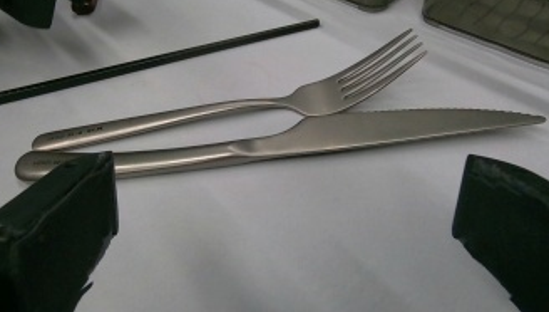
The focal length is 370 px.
> Work out how far the point at 347,235 is from the camera's viewpoint.
5.4 inches.
> Depth check: is the point at 330,166 in front of the point at 261,5 from the camera's point of view?
Yes.
> Is the point at 479,235 in front of the point at 178,119, as seen from the camera?
Yes.
> What is the depth value of the point at 173,146?
6.7 inches.
